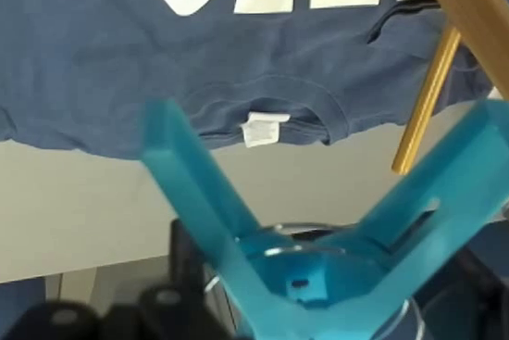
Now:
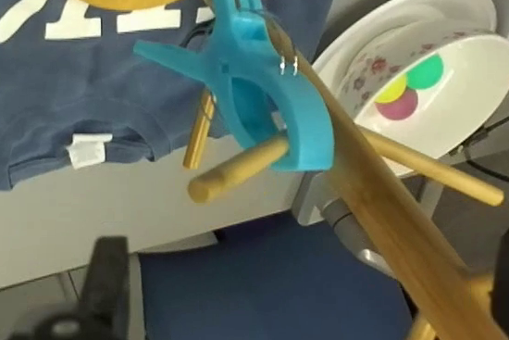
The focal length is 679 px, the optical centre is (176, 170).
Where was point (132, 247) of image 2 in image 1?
[289, 229]
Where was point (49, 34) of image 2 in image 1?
[239, 8]
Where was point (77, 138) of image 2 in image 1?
[252, 116]
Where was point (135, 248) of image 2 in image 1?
[296, 230]
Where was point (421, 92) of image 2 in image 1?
out of view
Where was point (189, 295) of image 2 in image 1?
hidden
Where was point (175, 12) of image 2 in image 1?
out of view
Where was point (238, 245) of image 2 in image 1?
hidden
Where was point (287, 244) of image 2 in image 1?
hidden
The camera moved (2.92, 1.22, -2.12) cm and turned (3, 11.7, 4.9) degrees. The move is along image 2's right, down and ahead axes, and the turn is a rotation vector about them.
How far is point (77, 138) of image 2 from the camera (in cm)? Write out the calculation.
Match in image 1: (252, 116)
Lens distortion: small
Without the rotation = (252, 116) rotated by (-3, -11.7, -4.9) degrees = (110, 151)
Parallax in x = 110 - 77 = 33 px
Pixels from centre = 110 - 176 = -66 px
Depth = (focal length * move right - pixels from centre * move ahead) / parallax = (679 * 2.92 - (-66) * (-2.12)) / 33 = (1982.68 - 139.92) / 33 = 1842.76 / 33 = 55.8 cm
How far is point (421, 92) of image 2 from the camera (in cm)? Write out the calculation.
Match in image 1: out of view, so can't triangulate
Depth: about 66.0 cm
